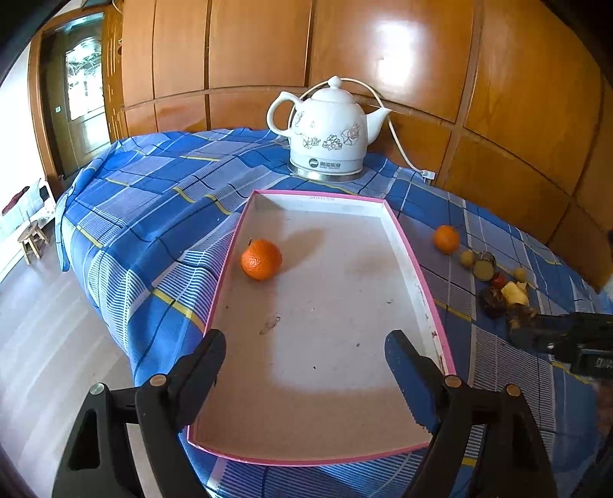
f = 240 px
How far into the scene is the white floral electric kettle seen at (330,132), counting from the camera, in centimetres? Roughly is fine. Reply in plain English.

Looking through the camera, the white floral electric kettle seen at (330,132) is about 35 centimeters away.

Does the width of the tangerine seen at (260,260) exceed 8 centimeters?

No.

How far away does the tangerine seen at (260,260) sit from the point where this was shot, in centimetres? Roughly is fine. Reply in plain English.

The tangerine seen at (260,260) sits 21 centimeters from the camera.

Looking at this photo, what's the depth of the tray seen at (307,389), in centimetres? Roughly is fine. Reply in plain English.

By my estimate, the tray seen at (307,389) is 16 centimeters from the camera.

